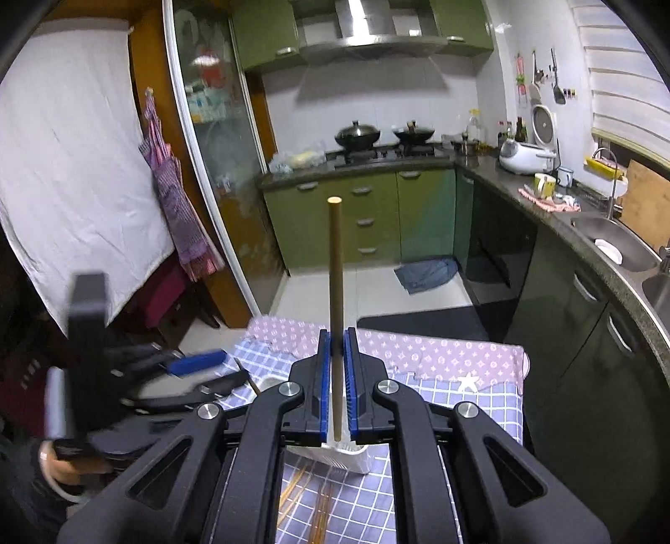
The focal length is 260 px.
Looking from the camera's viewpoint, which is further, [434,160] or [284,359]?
[434,160]

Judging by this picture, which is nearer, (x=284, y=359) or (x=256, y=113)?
(x=284, y=359)

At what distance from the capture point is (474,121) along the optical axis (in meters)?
1.566

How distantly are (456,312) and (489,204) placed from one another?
69.3cm

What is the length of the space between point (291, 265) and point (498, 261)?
146.6 cm

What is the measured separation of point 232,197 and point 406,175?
1047 mm

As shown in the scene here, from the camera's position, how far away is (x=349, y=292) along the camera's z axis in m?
1.799

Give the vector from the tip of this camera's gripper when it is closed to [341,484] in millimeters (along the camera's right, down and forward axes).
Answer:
(13, 267, 155)

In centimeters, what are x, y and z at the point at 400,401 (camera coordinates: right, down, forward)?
(2.1, 3.9, 7.1)

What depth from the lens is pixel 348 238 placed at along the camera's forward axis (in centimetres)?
179.9

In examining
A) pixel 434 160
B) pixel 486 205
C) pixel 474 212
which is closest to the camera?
pixel 486 205

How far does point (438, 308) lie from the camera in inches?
59.68

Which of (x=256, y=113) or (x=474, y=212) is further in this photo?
(x=256, y=113)

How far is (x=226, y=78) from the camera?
3.759ft

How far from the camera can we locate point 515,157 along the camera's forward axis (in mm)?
970

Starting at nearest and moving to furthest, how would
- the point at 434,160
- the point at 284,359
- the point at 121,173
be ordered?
the point at 284,359 < the point at 121,173 < the point at 434,160

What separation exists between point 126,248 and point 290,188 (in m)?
1.071

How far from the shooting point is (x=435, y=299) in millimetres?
1586

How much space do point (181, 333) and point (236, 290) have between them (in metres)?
0.711

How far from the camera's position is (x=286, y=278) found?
2051mm

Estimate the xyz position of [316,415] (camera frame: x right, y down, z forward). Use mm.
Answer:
(-5, 43, 72)

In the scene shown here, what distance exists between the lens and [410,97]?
158.9cm

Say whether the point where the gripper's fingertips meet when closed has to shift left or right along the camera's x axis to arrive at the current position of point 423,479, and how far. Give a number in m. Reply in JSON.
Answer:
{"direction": "right", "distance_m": 0.020}

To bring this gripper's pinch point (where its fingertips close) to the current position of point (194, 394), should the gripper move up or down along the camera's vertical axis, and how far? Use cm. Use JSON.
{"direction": "down", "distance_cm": 4.9}

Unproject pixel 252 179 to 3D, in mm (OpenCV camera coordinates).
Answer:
(-524, -637, 1562)

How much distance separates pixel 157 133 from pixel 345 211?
124.4 centimetres

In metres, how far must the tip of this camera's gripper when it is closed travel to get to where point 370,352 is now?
0.381
